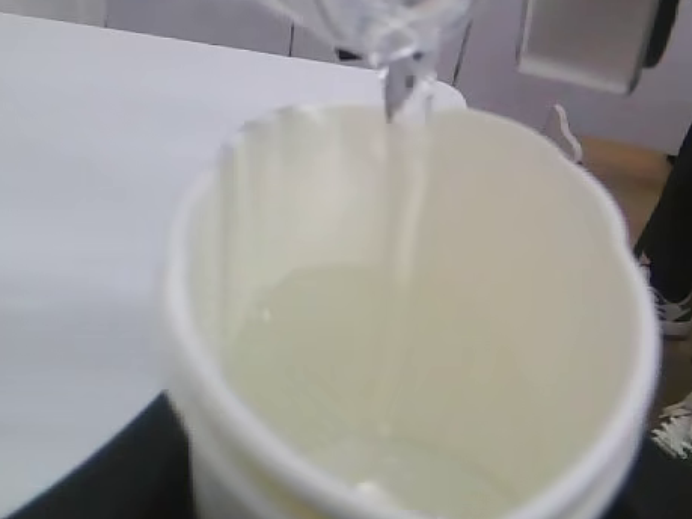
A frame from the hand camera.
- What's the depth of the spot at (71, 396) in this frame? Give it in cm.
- Approx. 26.0 cm
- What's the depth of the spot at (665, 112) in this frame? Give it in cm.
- Approx. 209.2 cm
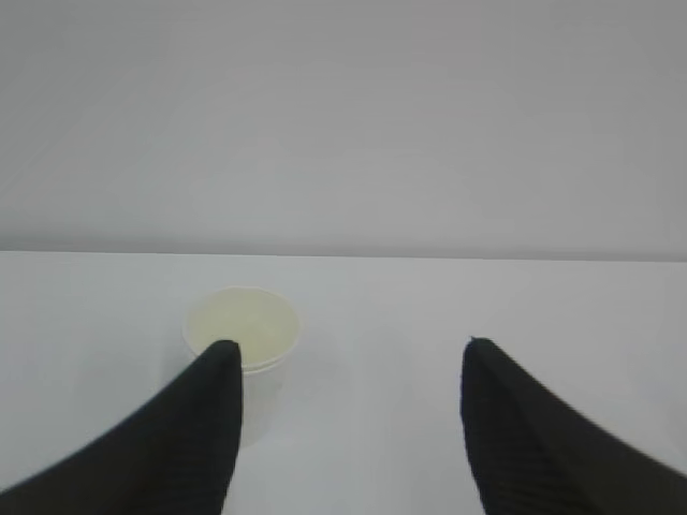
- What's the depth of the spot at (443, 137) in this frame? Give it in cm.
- Approx. 51.6 cm
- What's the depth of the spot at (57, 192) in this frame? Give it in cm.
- Approx. 47.9 cm
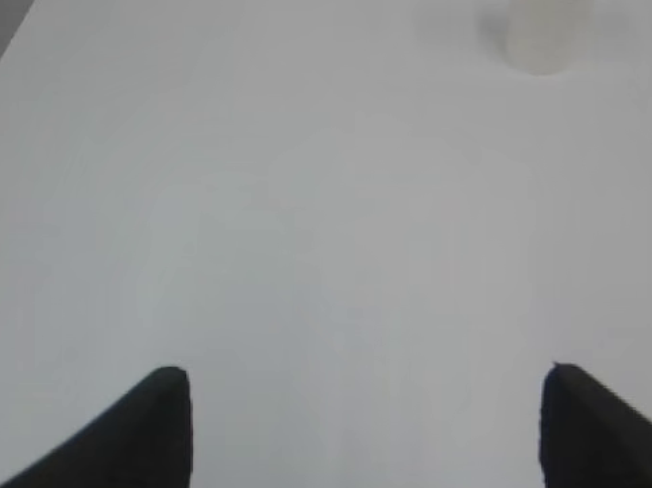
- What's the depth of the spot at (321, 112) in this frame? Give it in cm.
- Approx. 52.8 cm
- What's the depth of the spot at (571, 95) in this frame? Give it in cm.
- Approx. 52.5 cm
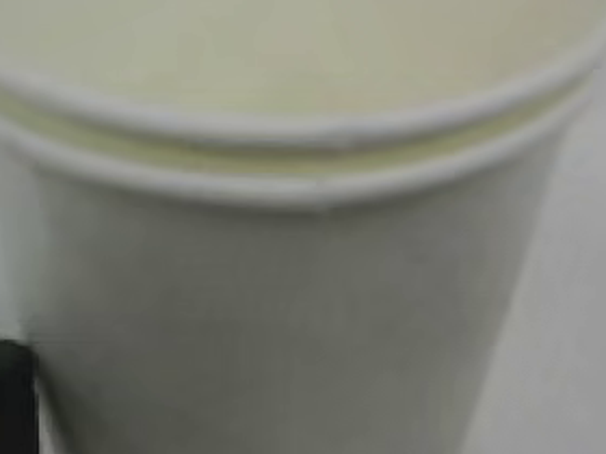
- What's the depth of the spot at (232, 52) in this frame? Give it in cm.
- Approx. 13.1 cm
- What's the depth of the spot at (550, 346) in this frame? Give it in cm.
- Approx. 19.4 cm
